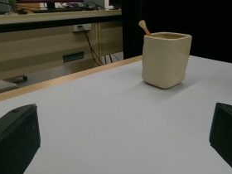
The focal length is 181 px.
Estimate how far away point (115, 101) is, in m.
0.354
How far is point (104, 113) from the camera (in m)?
0.318
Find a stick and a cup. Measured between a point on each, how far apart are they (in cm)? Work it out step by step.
Stick: pixel (144, 26), depth ≈ 37.2 cm
Cup: pixel (166, 60), depth ≈ 36.1 cm
Offset across the image ≈ 8.2 cm
Depth offset = 37.2 - 36.1 = 1.1 cm
Distance = sqrt(offset across the image^2 + depth offset^2) = sqrt(8.2^2 + 1.1^2) = 8.3 cm
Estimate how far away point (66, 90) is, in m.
0.403
